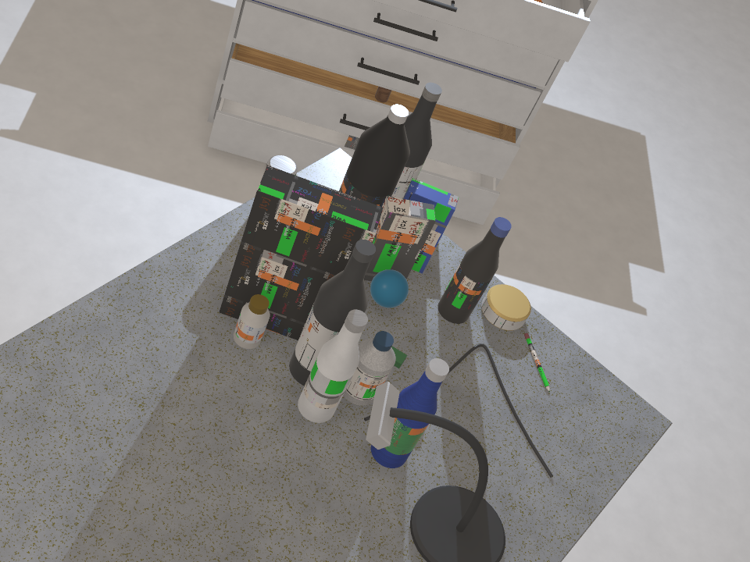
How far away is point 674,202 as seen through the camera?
11.075 ft

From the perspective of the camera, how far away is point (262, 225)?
5.162 feet

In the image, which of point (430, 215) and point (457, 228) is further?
point (457, 228)

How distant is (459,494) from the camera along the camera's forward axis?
1624mm

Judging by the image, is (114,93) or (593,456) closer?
(593,456)

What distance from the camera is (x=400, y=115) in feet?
5.577

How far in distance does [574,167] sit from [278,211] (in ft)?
6.445

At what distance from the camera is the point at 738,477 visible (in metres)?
2.705

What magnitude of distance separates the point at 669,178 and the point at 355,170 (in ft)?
6.419

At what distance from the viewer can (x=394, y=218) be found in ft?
5.775

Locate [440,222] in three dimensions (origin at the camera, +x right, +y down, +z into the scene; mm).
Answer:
(113, -102, 1833)

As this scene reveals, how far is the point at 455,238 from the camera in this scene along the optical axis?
9.714 ft

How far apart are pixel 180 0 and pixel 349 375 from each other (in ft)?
6.774

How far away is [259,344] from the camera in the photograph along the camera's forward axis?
171.6 cm

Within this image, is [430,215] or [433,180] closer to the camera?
[430,215]

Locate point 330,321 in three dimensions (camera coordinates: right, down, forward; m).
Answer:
(-0.065, 0.059, 1.568)

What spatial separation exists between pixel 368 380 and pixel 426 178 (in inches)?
52.42
